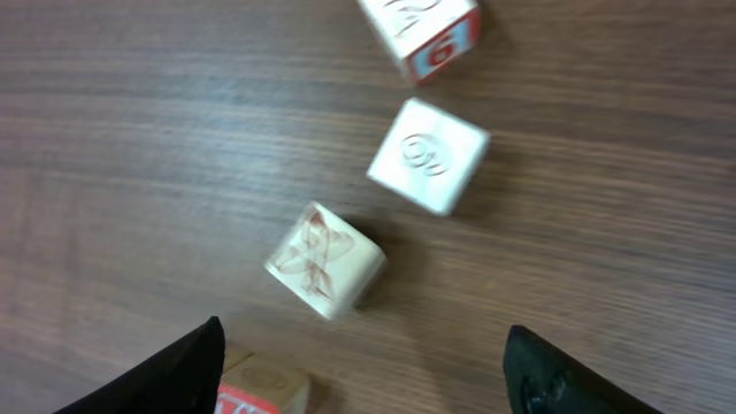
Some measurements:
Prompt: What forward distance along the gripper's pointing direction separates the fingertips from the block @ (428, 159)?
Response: ~5 cm

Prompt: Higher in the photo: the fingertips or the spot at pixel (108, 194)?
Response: the spot at pixel (108, 194)

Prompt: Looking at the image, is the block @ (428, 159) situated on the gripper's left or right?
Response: right

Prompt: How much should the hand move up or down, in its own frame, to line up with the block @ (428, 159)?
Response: up by 3 cm

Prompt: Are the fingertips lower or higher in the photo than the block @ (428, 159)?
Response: lower

